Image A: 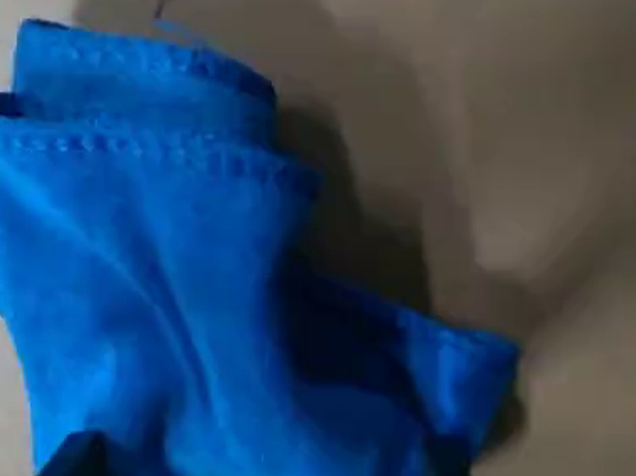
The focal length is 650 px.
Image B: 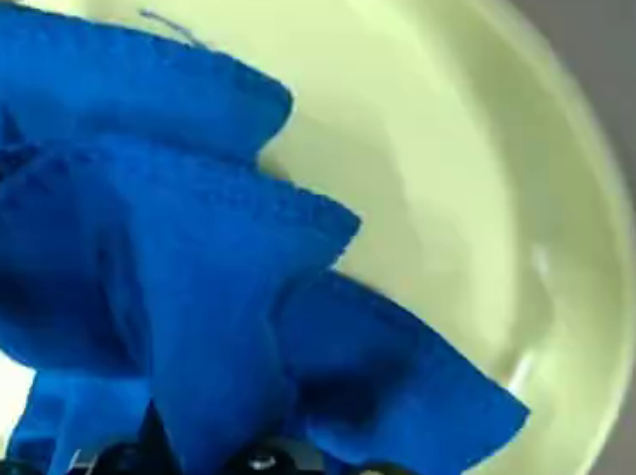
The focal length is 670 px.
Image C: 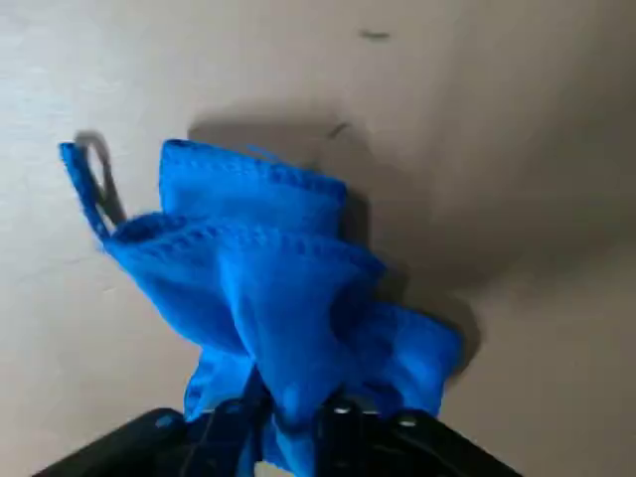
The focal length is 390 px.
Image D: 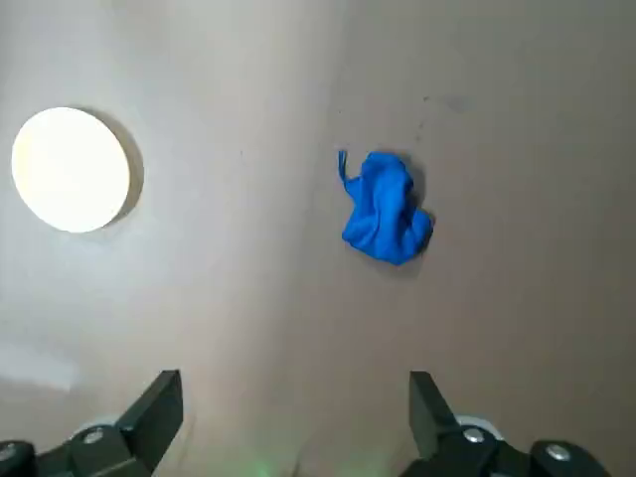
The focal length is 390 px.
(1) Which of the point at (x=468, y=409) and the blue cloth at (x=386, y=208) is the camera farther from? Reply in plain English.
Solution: The point at (x=468, y=409), I'd say.
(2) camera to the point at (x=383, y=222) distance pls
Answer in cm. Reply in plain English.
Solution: It's 54.4 cm away.
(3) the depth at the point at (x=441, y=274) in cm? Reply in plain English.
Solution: Its depth is about 58.6 cm.
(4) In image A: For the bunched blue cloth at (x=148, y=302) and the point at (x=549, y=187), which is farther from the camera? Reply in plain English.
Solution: the point at (x=549, y=187)
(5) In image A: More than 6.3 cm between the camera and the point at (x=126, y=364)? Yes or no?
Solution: Yes
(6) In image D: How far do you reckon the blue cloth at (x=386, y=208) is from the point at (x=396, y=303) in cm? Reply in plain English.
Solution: roughly 15.9 cm
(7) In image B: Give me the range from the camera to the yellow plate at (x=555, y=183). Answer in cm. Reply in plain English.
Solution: The camera is 13.8 cm from the yellow plate at (x=555, y=183).
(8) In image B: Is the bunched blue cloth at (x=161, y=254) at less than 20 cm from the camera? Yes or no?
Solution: Yes
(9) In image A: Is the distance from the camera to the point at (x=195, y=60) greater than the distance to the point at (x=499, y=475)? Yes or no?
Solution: No
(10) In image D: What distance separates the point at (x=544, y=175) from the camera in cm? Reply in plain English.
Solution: About 54.7 cm.
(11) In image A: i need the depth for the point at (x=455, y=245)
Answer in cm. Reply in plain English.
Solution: It's about 16.1 cm away.
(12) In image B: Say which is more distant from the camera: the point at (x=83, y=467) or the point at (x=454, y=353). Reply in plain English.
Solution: That's the point at (x=454, y=353).
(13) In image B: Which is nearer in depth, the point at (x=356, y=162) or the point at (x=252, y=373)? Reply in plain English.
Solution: Looks like the point at (x=252, y=373).
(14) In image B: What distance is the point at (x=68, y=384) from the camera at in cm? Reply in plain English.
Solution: Maybe 13.1 cm.
